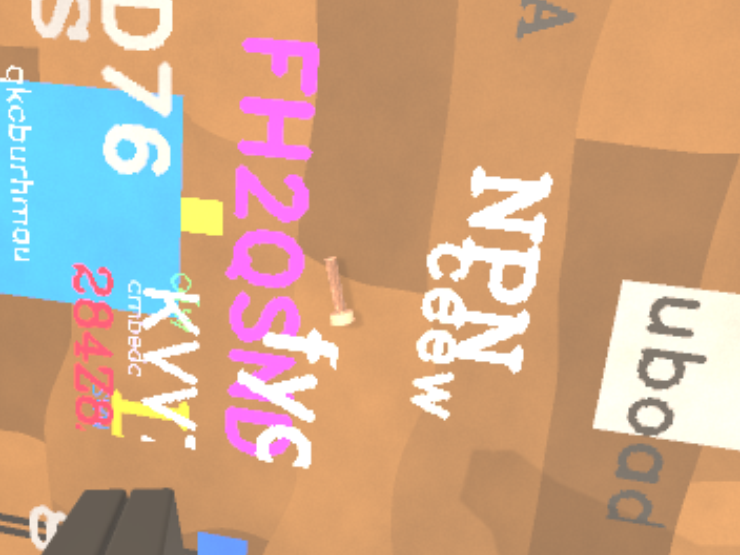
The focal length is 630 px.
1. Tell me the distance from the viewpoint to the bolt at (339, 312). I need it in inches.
Around 8.1 in.
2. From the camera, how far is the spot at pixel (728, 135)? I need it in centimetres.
Around 18.3 cm.
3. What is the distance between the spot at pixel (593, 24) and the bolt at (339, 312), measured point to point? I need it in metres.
Around 0.114 m.
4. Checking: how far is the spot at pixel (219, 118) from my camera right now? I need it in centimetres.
Around 20.5 cm.
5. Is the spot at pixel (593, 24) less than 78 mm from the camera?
No.
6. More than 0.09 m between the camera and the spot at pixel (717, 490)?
Yes.
